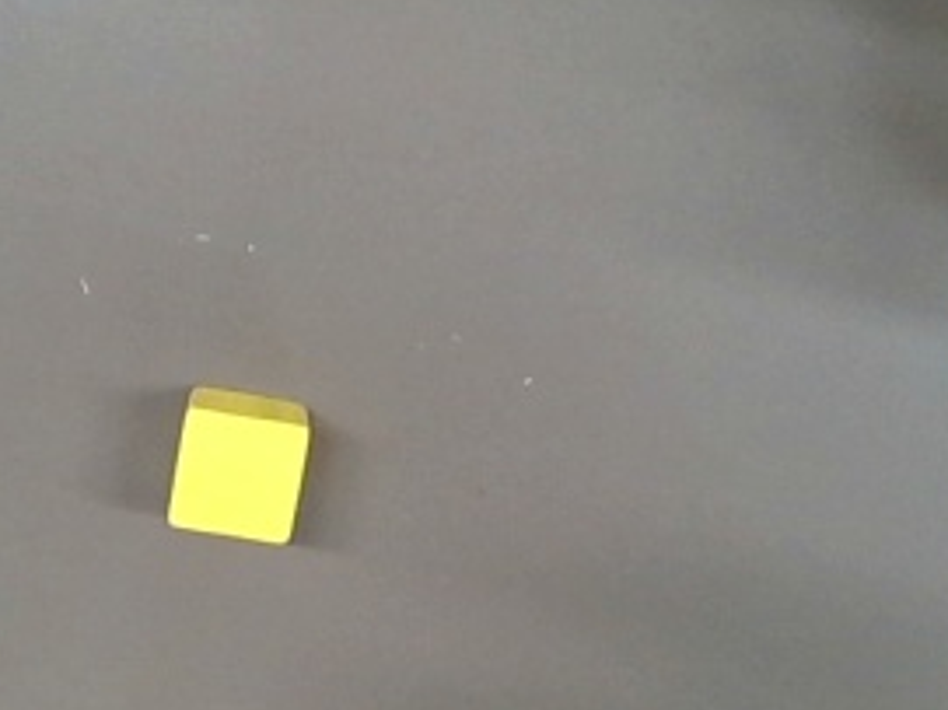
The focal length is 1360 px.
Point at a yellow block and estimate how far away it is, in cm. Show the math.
Location: (239, 473)
Opposite edges: (228, 536), (252, 395)
Size in pixels = √((252 − 228)² + (536 − 395)²) = 143 px
Real size ≈ 5.8 cm
Depth = focal length × real size ÷ size in pixels = 1360 × 5.8 ÷ 143 = 55.2 cm
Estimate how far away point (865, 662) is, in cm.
59.7
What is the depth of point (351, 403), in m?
0.581
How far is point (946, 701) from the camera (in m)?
0.599
